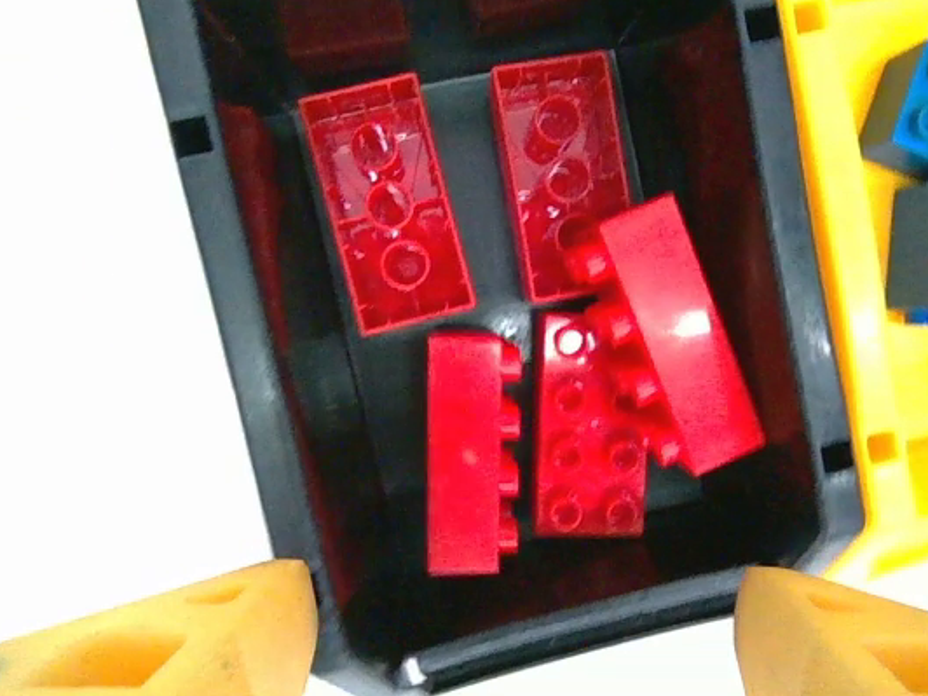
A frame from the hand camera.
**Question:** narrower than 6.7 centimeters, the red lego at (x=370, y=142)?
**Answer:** yep

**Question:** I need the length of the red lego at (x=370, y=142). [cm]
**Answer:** 6.2 centimeters

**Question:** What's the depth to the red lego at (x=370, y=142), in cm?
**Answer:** 18.1 centimeters

